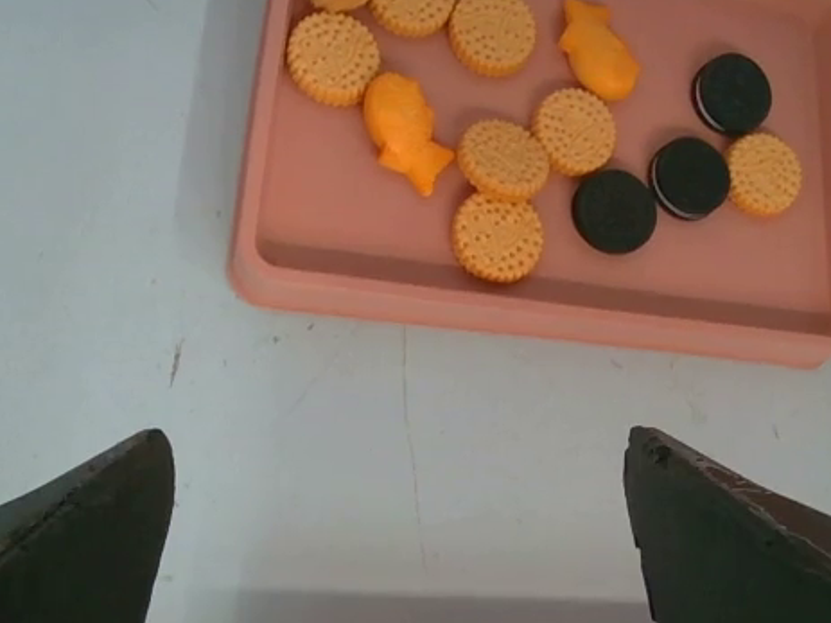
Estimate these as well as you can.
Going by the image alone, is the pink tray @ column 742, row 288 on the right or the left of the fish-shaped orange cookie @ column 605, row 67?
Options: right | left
right
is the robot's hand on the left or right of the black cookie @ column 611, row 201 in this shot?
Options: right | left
left
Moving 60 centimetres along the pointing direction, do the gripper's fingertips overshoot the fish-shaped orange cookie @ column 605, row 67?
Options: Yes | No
Yes
